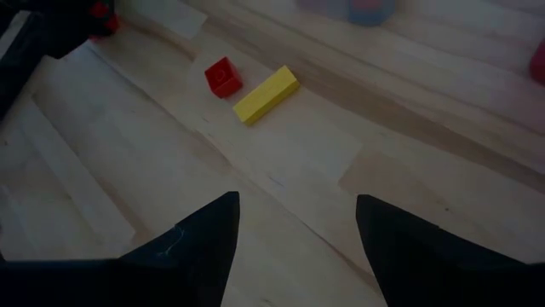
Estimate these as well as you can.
how far is the red block at pixel <224, 79> in front of gripper along the direction its pointing approx. 223 mm
How far left or right, up or down, and forward or back must the fingertips move to reach the yellow block at pixel <281, 84>? left by 5 mm, up by 23 mm and forward by 199 mm
sideways + vertical offset from gripper axis to the red block at pixel <224, 79> left by 68 mm and up by 26 mm
